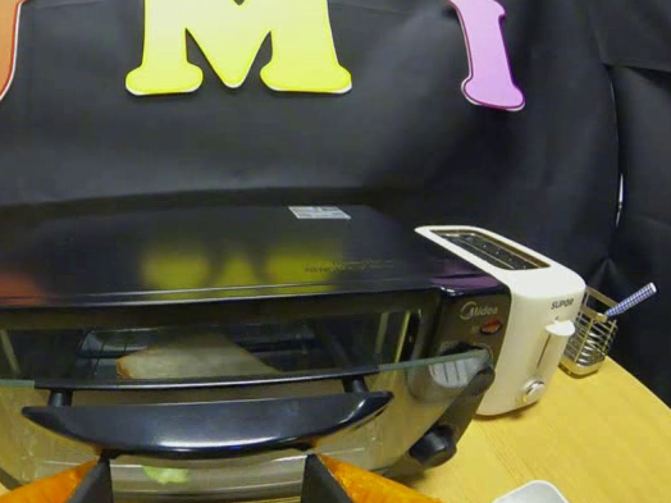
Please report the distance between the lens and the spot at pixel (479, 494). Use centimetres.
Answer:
I'd estimate 24.9 centimetres.
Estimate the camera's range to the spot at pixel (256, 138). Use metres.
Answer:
Roughly 0.547 metres from the viewpoint.
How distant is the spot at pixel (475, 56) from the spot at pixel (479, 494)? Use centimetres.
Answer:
Approximately 72.3 centimetres.
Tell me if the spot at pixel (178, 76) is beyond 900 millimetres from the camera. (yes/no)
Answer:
No
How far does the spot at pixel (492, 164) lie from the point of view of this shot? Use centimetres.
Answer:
That's 69.9 centimetres.
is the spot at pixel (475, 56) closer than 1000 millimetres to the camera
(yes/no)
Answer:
Yes
